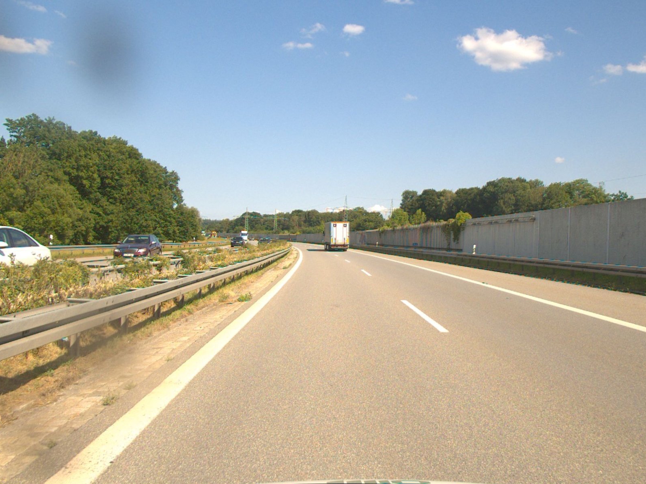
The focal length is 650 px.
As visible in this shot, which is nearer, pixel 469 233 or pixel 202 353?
pixel 202 353

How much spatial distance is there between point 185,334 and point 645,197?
19.3 metres

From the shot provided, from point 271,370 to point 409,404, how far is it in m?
2.17

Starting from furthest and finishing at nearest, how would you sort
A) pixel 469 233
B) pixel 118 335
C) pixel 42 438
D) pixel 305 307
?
pixel 469 233 > pixel 305 307 > pixel 118 335 > pixel 42 438

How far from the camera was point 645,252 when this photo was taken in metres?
23.5

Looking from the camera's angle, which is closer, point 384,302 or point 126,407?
point 126,407

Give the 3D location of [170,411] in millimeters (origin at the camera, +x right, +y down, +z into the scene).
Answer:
(-1370, 1446, 5901)

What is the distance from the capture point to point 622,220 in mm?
25286

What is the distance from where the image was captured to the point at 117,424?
547 centimetres

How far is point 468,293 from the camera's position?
1898 cm

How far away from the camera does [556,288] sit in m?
20.9

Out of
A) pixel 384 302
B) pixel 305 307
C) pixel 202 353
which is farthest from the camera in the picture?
pixel 384 302

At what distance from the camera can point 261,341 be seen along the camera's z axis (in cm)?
986

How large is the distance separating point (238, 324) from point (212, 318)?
1.38m

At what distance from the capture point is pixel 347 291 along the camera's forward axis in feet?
63.1

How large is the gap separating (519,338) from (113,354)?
6.00 meters

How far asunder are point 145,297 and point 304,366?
3.10m

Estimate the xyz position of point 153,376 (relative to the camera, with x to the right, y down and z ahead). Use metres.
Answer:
(-1.90, 1.44, 7.38)

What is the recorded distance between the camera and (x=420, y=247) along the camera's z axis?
6741 centimetres

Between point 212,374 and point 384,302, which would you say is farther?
point 384,302

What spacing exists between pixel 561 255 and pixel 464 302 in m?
17.2

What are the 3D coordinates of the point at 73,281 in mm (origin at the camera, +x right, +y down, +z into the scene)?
(-3633, 555, 9638)

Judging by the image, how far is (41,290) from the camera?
7587mm
